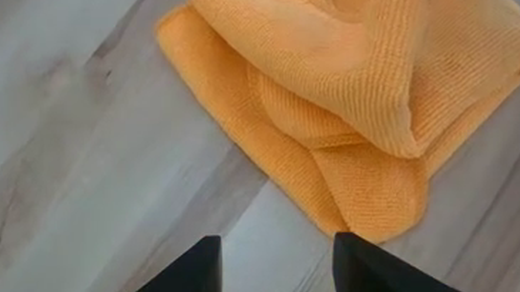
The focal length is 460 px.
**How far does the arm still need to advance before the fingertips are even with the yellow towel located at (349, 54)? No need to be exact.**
Roughly 11 centimeters

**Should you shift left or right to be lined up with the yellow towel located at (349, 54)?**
Right

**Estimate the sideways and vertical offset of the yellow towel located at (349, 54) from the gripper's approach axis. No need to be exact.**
Right: 4 centimeters, then up: 4 centimeters

